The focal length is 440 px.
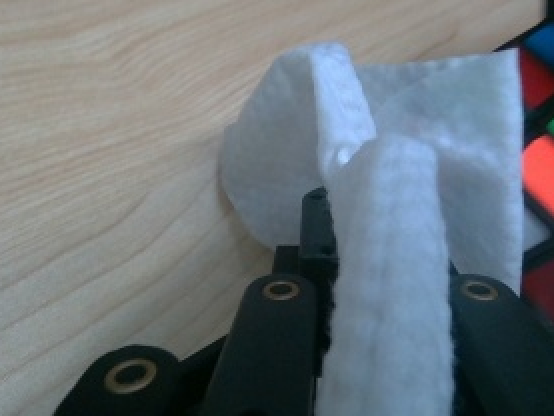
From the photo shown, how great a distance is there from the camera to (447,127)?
7.8 cm

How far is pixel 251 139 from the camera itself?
0.097 meters

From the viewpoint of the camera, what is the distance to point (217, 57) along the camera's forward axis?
0.499 feet

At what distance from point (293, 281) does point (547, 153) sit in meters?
0.058

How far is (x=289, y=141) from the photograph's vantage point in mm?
88

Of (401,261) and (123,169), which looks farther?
(123,169)

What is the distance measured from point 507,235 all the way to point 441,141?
0.072 feet

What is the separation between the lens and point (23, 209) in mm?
113

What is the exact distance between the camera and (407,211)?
0.208 ft

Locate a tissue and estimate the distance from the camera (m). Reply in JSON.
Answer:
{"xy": [411, 97], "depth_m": 0.080}

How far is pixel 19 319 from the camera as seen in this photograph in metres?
0.101

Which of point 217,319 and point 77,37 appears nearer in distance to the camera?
point 217,319

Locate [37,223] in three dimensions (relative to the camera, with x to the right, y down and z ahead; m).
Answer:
(-0.059, 0.004, 0.112)

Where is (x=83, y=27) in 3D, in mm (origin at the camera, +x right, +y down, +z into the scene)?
(-62, -59, 146)

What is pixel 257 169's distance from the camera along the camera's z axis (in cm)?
10.0

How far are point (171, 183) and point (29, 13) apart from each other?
7.6 cm

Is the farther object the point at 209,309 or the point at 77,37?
the point at 77,37

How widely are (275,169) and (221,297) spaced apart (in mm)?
38
